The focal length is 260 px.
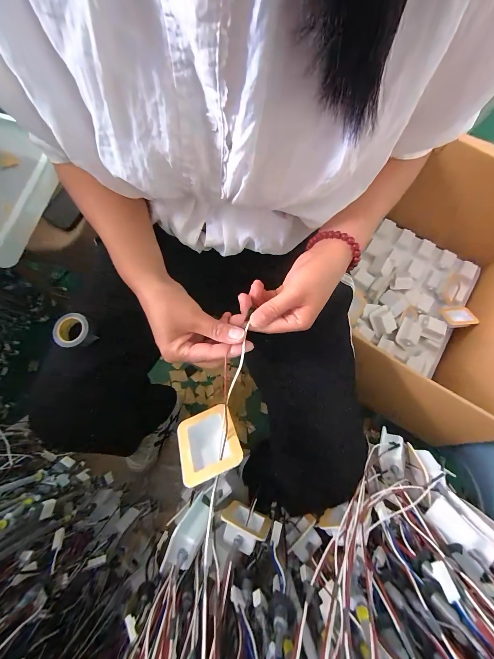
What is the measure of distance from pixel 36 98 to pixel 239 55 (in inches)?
5.70

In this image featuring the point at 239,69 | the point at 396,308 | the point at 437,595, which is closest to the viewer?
the point at 239,69

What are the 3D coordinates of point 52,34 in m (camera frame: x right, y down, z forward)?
(-0.114, -0.172, 0.151)

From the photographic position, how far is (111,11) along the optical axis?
141 millimetres

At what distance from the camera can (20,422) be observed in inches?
20.99

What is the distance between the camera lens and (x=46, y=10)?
142 mm

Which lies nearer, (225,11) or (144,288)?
(225,11)

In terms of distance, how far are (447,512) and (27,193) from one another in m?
0.87

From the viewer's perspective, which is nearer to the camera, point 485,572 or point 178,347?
point 178,347

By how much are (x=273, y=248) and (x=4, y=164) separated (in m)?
0.70

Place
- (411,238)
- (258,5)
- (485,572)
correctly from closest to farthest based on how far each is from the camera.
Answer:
(258,5), (485,572), (411,238)

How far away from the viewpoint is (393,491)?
370 mm

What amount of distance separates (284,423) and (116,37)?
23.49 inches

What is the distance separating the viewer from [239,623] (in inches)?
11.11

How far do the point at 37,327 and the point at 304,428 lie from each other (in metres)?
0.98

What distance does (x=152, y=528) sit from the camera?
68.6 cm

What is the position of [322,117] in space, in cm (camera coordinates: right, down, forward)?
(5.4, -15.0, 18.4)

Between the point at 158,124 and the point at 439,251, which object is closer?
the point at 158,124

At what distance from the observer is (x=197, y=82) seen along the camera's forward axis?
172mm

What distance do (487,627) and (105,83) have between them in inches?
20.94

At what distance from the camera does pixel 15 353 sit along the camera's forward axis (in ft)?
2.80

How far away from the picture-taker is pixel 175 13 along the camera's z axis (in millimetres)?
140

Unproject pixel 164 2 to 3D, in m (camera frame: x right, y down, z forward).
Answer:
(-0.044, -0.175, 0.138)
